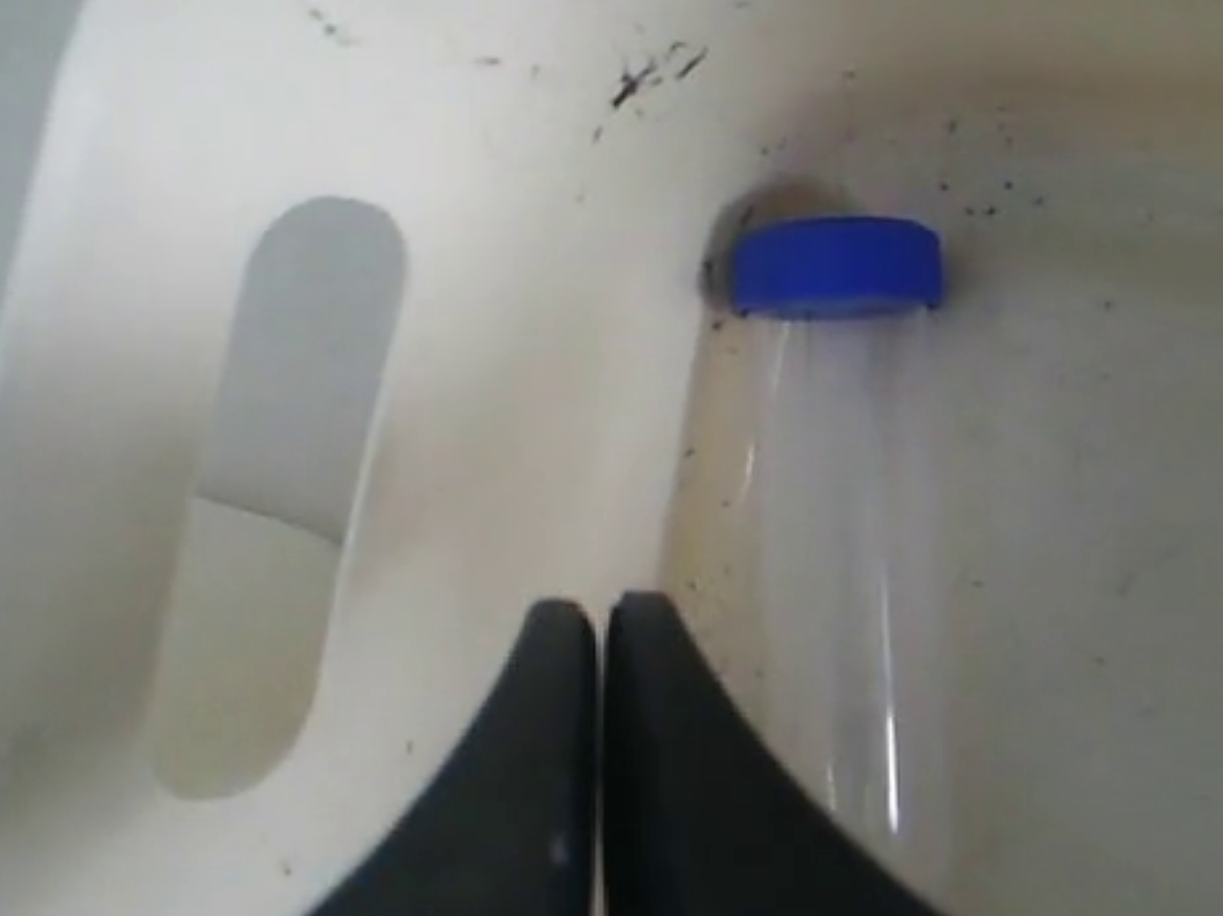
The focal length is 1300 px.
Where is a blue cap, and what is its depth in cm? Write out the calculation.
Pixel: (829, 266)
Endpoints: (731, 268), (941, 268)
Span in pixels = 941 − 731 = 210 px
Physical span ≈ 3.4 cm
Depth = focal length × physical span / span in pixels = 1300 × 3.4 / 210 = 21.0 cm
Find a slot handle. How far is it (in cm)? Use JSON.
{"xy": [273, 493], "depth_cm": 31.3}
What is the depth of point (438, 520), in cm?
18.4
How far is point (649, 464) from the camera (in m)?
0.225
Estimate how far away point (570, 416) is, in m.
0.204
